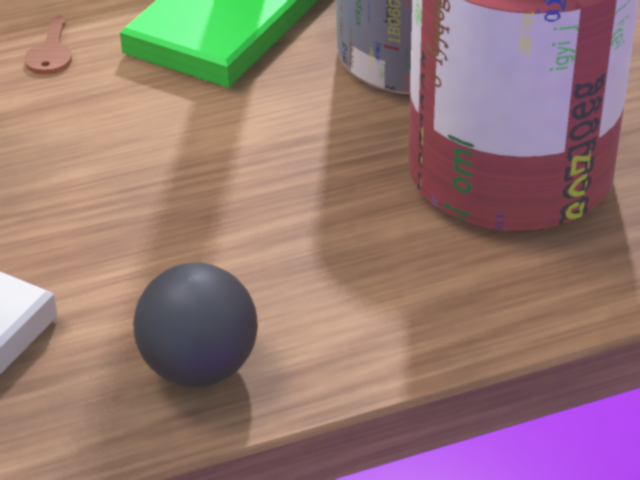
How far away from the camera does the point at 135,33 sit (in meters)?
0.68

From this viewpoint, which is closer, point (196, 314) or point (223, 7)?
point (196, 314)

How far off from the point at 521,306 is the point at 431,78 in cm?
9.0

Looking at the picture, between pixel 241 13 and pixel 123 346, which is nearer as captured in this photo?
pixel 123 346

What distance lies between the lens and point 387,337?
551 mm

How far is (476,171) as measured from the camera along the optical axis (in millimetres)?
571

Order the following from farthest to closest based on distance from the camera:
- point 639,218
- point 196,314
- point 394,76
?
point 394,76 → point 639,218 → point 196,314

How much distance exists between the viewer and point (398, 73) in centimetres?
64.9

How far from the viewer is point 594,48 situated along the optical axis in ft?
1.76

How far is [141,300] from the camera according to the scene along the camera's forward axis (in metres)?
0.52

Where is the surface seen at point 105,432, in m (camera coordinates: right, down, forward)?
(-0.073, 0.065, 0.520)

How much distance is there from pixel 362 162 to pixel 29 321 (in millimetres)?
159

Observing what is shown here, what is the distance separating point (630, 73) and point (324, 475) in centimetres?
24.6

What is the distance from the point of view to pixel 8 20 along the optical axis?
0.71m

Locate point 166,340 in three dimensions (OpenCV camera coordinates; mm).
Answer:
(-51, 33, 508)

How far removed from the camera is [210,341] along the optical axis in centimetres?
50.7

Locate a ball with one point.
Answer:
[195, 324]

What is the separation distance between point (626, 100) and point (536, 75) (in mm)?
131
